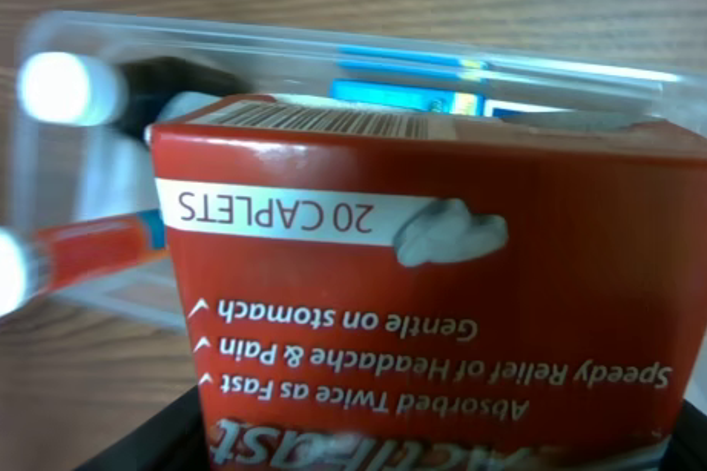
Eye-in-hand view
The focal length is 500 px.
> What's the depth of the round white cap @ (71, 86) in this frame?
0.206 m.
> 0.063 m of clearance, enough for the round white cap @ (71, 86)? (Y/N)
Y.
